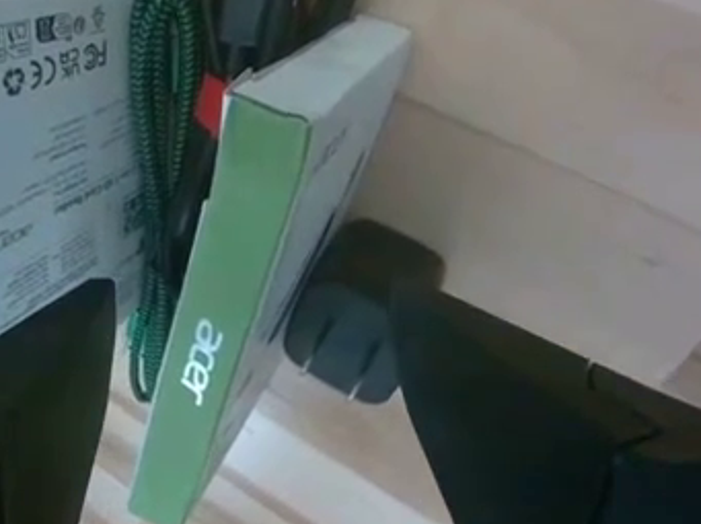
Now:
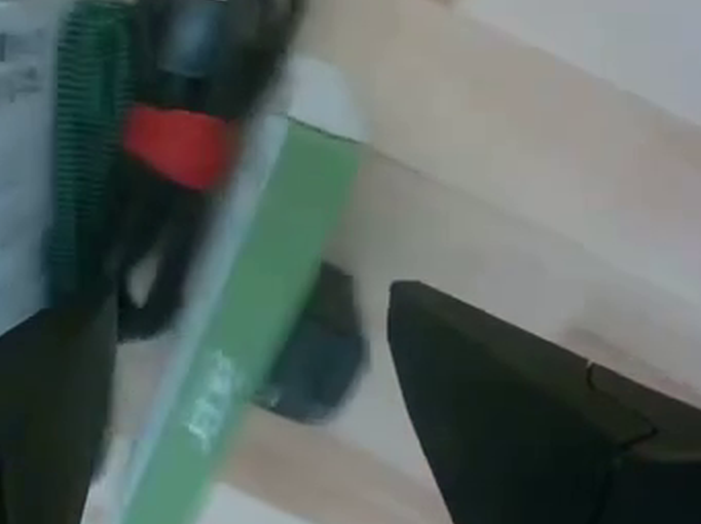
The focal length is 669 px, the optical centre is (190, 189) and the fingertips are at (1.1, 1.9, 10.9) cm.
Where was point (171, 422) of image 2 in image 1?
[166, 380]
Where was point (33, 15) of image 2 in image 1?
out of view
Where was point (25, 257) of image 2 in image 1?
[104, 211]
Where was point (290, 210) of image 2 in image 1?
[248, 183]
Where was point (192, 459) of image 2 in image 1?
[189, 412]
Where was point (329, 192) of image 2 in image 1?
[282, 167]
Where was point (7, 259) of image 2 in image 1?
[81, 213]
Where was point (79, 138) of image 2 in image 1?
[149, 107]
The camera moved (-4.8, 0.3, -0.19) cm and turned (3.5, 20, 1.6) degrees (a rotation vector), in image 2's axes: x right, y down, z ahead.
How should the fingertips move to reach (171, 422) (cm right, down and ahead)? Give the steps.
In image 1: (166, 380)
Lens distortion: small
With the camera's turn undone = (166, 380) rotated by (-3.5, -20, -1.6) degrees = (-77, 446)
Disparity in x = -77 - 171 = -248 px
Pixels from centre = -77 - 190 = -267 px
Depth = (focal length * move right - pixels from centre * move ahead) / disparity = (669 * (-4.8) - (-267) * (-0.19)) / (-248) = (-3211.2 - 50.73) / (-248) = -3261.93 / (-248) = 13.2 cm
Right of the camera = (x - centre x) * depth / focal length = (171 - 190) * 13.2 / 669 = -0.4 cm
Down from the camera = (y - centre y) * depth / focal length = (422 - 189) * 13.2 / 669 = 4.6 cm
Offset = (right, down, depth) - fingertips = (-0.4, 4.6, 13.2) - (1.1, 1.9, 10.9) = (-1.5, 2.7, 2.3) cm
Between the fingers? no
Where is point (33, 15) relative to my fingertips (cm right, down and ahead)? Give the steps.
In image 1: out of view, so can't triangulate
Depth by eye ~ 15.7 cm
Right of the camera = (x - centre x) * depth / focal length = (33 - 190) * 15.7 / 669 = -3.7 cm
Down from the camera = (y - centre y) * depth / focal length = (15 - 189) * 15.7 / 669 = -4.1 cm
Offset = (right, down, depth) - fingertips = (-3.7, -4.1, 15.7) - (1.1, 1.9, 10.9) = (-4.8, -6.0, 4.8) cm
Between the fingers? no
